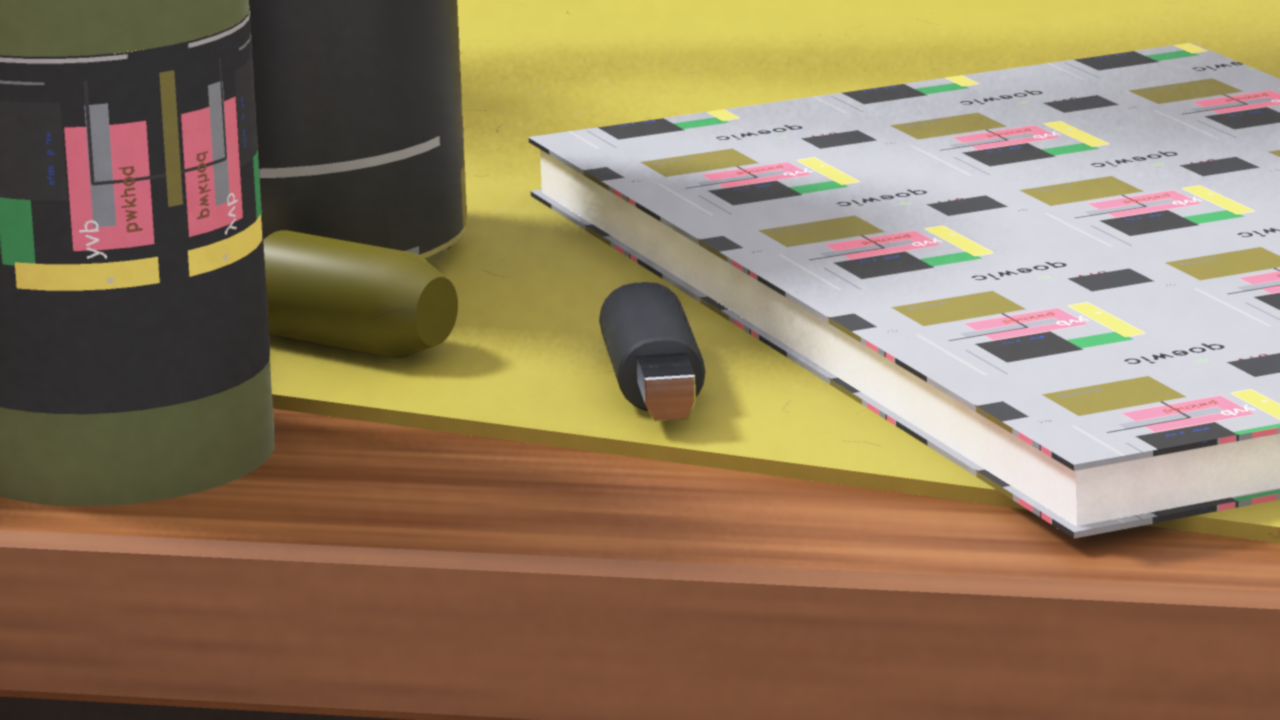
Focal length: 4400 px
The camera is separated from point [1174, 4] by 96 cm.
The plug seen at [652, 350] sits 70 cm from the camera.
Between the plug seen at [652, 350] and point [54, 22], the distance is 11 cm.
The image puts point [919, 294] at a depth of 72 cm.
In this image, the depth of point [1167, 623] is roughly 63 cm.
Point [775, 520] sits 66 cm from the camera.
Relative to the camera, point [442, 211] sits at a depth of 78 cm.
From where the picture was taken, point [54, 22] is about 66 cm away.
